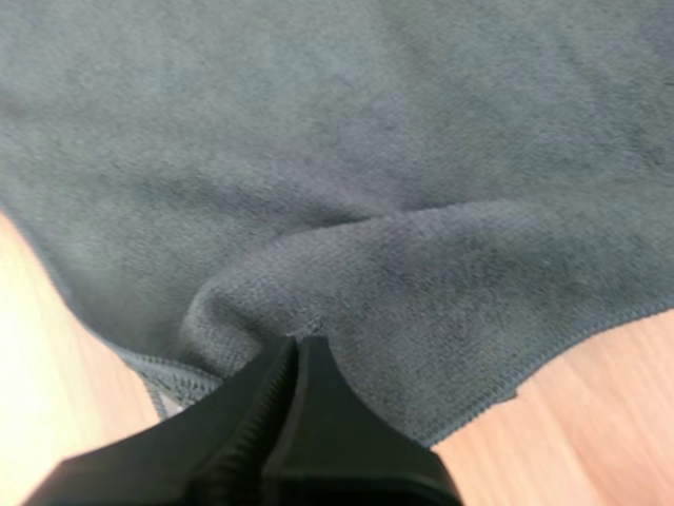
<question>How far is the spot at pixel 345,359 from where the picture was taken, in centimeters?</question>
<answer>Approximately 16.4 cm</answer>
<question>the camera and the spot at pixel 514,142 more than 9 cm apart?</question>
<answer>Yes</answer>
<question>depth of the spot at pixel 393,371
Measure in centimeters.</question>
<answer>Approximately 16.7 cm</answer>
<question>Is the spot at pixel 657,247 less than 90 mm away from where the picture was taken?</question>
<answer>No</answer>
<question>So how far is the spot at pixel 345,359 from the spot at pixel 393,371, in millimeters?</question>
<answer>Approximately 21 mm</answer>
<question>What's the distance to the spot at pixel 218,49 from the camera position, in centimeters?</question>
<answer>Approximately 19.1 cm</answer>
